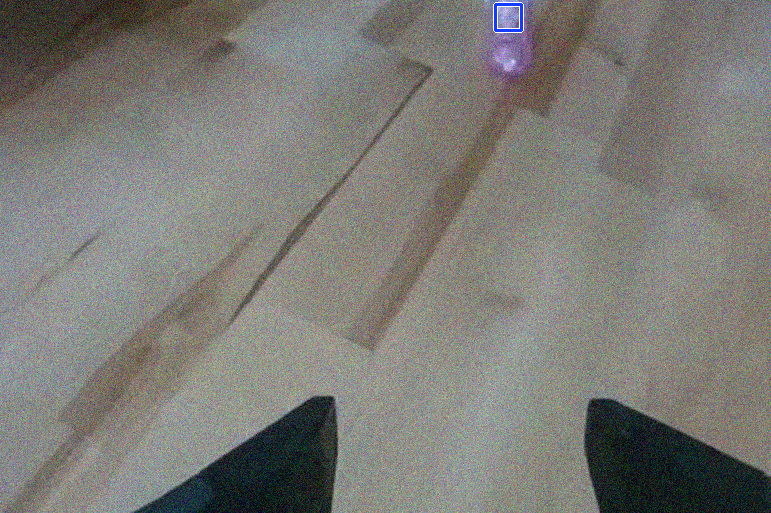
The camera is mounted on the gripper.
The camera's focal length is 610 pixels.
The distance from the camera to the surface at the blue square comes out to 31 centimetres.
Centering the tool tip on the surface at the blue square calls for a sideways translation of 4 centimetres right.
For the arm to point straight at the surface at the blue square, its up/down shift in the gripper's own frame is 9 centimetres up.
